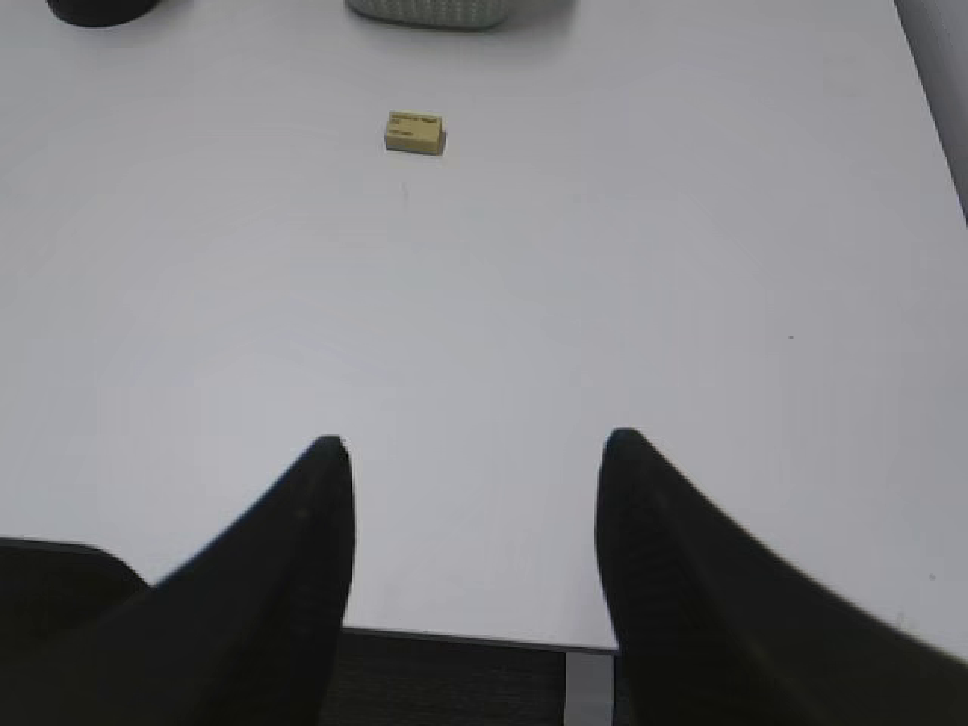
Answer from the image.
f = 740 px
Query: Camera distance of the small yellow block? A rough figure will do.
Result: About 435 mm
